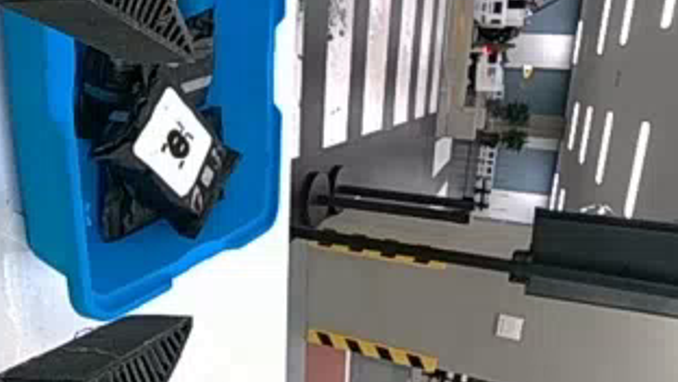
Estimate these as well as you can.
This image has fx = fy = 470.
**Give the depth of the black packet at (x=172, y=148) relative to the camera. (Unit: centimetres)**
Somewhere near 34.7 cm.

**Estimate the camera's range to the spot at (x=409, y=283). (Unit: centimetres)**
259.8 cm, roughly.

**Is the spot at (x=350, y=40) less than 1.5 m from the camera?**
No

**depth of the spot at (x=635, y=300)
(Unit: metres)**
The depth is 1.614 m.

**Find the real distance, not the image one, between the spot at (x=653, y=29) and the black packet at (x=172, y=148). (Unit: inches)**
Around 286.7 in, point to point.

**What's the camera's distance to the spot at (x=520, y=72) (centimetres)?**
Maybe 1111.1 cm.

